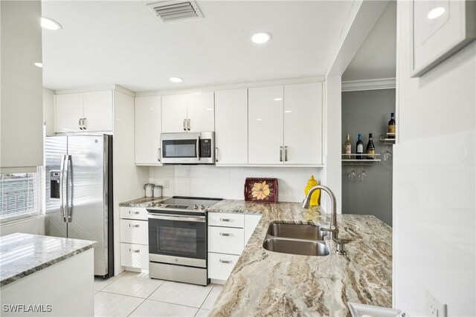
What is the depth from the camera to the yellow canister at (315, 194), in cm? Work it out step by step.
Edges: (311, 175), (317, 206)
True size parallel to the image plane ≈ 36.6 cm
Size in the image = sqrt((317 - 311)^2 + (206 - 175)^2) = 32 px
Focal length ≈ 230 px
Depth = focal length * true size / size in the image = 230 * 36.6 / 32 = 263.1 cm
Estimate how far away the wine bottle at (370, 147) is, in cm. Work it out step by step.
Edges: (370, 133), (370, 159)
True size parallel to the image plane ≈ 31.0 cm
Size in the image = 159 - 133 = 26 px
Depth = focal length * true size / size in the image = 230 * 31.0 / 26 = 274.2 cm
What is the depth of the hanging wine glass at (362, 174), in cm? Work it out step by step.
Edges: (361, 166), (361, 181)
True size parallel to the image plane ≈ 18.7 cm
Size in the image = 181 - 166 = 15 px
Depth = focal length * true size / size in the image = 230 * 18.7 / 15 = 286.7 cm
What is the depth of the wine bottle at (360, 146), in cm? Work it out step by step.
Edges: (359, 133), (359, 159)
True size parallel to the image plane ≈ 30.2 cm
Size in the image = 159 - 133 = 26 px
Depth = focal length * true size / size in the image = 230 * 30.2 / 26 = 267.2 cm
